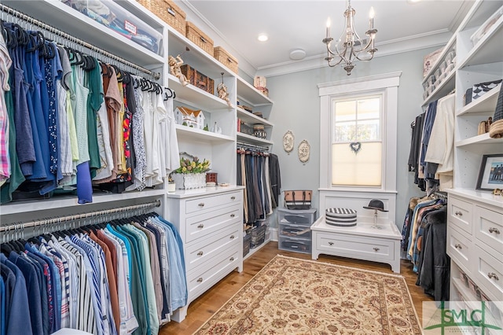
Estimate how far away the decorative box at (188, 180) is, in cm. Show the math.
Endpoints: (172, 179), (205, 179)
Physical size ≈ 29.9 cm
Size in the image = 205 - 172 = 33 px
Focal length ≈ 240 px
Distance = focal length · physical size / size in the image = 240 · 29.9 / 33 = 217.5 cm
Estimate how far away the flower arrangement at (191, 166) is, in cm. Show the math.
Endpoints: (176, 169), (209, 170)
Physical size ≈ 30.9 cm
Size in the image = √((209 - 176)² + (170 - 169)²) = 33 px
Distance = focal length · physical size / size in the image = 240 · 30.9 / 33 = 224.7 cm
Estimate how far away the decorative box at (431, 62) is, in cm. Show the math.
Endpoints: (443, 48), (422, 76)
Physical size ≈ 40.8 cm
Size in the image = √((443 - 422)² + (76 - 48)²) = 35 px
Distance = focal length · physical size / size in the image = 240 · 40.8 / 35 = 279.8 cm
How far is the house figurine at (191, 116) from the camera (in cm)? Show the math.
Endpoints: (174, 114), (204, 120)
Physical size ≈ 29.4 cm
Size in the image = √((204 - 174)² + (120 - 114)²) = 31 px
Distance = focal length · physical size / size in the image = 240 · 29.4 / 31 = 227.6 cm
